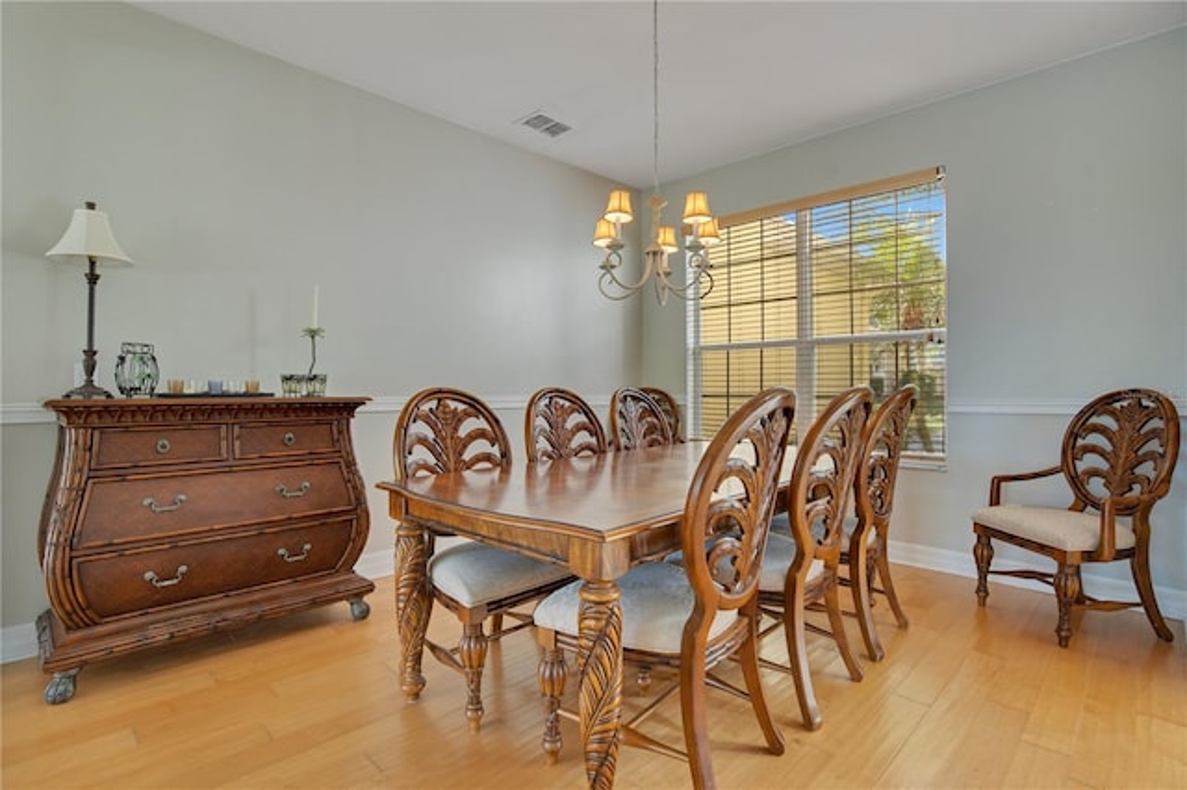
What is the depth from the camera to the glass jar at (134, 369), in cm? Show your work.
Edge pixels: (136, 342), (136, 397)
Actual size parallel to the image plane ~ 21.1 cm
Size in the image = 397 - 342 = 55 px
Focal length ~ 590 px
Distance = focal length * actual size / size in the image = 590 * 21.1 / 55 = 226.3 cm
